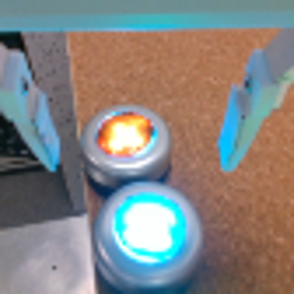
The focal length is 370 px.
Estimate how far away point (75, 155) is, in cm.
150.4
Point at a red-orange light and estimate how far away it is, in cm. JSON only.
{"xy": [124, 134], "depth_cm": 26.2}
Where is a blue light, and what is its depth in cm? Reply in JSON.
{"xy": [148, 229], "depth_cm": 21.6}
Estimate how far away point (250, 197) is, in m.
0.281
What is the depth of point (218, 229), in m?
0.265
